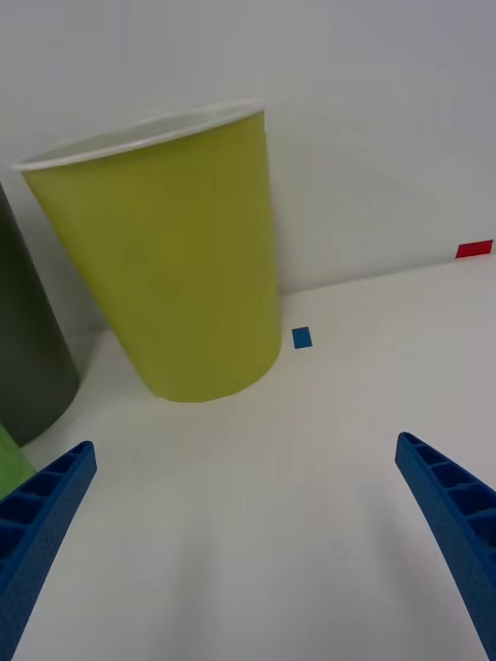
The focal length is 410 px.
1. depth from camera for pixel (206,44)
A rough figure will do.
Pixel (206,44) lies at roughly 0.38 metres from the camera.
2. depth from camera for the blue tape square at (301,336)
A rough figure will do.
The blue tape square at (301,336) lies at roughly 0.44 metres from the camera.
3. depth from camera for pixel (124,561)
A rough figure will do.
Pixel (124,561) lies at roughly 0.27 metres from the camera.
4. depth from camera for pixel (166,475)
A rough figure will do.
Pixel (166,475) lies at roughly 0.32 metres from the camera.
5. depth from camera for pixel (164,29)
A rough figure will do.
Pixel (164,29) lies at roughly 0.38 metres from the camera.
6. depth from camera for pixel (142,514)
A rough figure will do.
Pixel (142,514) lies at roughly 0.29 metres from the camera.
